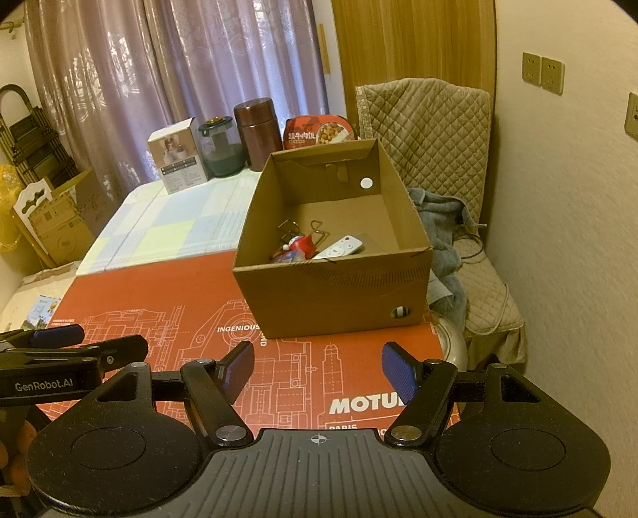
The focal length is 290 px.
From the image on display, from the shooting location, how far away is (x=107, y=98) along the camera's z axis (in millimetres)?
1232

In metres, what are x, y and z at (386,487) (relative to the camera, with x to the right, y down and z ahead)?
(0.012, 0.037, 0.042)

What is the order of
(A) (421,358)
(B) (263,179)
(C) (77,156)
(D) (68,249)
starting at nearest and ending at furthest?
(A) (421,358), (B) (263,179), (D) (68,249), (C) (77,156)

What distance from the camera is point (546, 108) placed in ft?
1.655

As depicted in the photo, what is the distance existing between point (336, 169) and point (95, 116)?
5.907 feet

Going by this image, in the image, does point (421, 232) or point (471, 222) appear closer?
point (421, 232)

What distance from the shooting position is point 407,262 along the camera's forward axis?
0.298 metres

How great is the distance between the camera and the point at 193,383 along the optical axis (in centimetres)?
7.8

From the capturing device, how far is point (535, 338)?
0.749 m

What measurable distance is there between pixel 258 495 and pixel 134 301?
56.8 cm

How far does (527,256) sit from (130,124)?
2092mm

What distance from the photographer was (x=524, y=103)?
589 mm

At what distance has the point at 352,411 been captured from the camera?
308 mm

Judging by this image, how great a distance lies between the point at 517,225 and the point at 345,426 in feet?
2.790

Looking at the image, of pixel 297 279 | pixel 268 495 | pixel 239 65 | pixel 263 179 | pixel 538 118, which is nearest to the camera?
pixel 268 495

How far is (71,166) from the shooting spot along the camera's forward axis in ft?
4.840

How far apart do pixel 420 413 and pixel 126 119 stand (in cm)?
201.6

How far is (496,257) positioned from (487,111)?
52.7 cm

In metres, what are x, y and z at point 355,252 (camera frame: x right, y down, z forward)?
(0.059, -0.038, 0.473)

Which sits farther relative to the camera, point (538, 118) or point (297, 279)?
point (538, 118)

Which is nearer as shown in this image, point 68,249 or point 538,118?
point 538,118

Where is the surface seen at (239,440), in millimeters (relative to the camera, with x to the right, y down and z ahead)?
(-17, 35, 55)

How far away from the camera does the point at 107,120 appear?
1327mm
